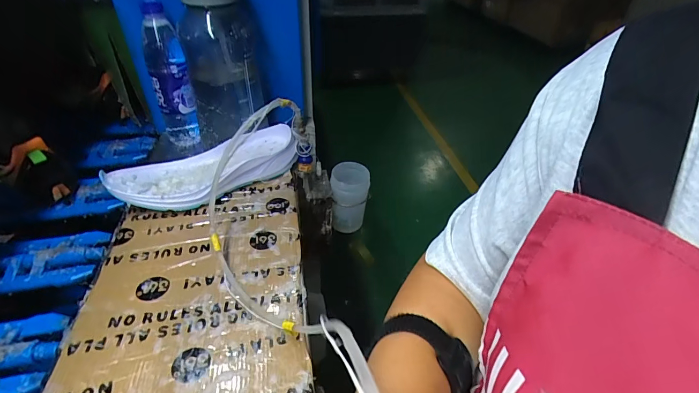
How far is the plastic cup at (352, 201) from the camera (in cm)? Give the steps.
Edge pixels: (349, 161), (349, 233)
Physical size ≈ 13.8 cm
Apparent size = 233 - 161 = 72 px
Focal length ≈ 370 px
Distance from the camera = focal length × physical size / apparent size = 370 × 13.8 / 72 = 70.9 cm
